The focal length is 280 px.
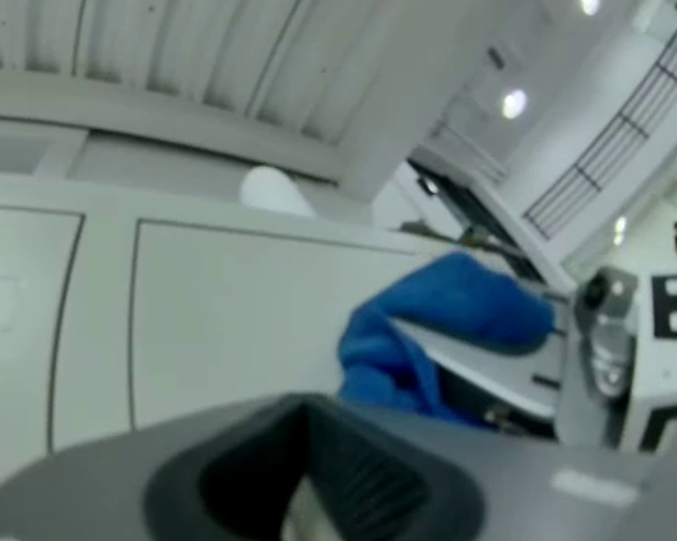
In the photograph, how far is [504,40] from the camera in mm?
3405

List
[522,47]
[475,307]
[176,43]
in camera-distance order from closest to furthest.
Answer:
[475,307], [176,43], [522,47]

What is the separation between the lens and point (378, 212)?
155.2 cm

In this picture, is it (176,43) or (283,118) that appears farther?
(283,118)

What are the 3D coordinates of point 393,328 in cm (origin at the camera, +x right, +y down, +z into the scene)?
(3.0, 3.1, 15.1)

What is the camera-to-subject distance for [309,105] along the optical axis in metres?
1.197

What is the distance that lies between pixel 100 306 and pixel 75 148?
38.66 inches

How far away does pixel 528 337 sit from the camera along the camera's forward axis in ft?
0.440

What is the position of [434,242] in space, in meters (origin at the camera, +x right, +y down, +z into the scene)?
(0.126, -0.036, 0.362)

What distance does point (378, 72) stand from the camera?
116.2 centimetres

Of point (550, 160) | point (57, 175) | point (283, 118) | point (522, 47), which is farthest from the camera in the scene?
point (550, 160)

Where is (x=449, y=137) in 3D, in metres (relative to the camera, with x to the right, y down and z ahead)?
(1.999, -2.294, 4.567)

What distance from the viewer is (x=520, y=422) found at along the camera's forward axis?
0.118 m

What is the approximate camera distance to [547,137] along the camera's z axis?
5.002m

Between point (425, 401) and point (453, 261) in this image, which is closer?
point (425, 401)

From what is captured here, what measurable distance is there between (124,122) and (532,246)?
5.904m

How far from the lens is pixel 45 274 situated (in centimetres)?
9.3

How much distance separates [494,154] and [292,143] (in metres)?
5.905

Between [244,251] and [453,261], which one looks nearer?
[453,261]

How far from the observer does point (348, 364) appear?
0.485 feet

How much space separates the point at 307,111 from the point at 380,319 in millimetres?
1330

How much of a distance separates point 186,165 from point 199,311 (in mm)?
1020

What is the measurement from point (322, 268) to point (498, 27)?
1.372 m
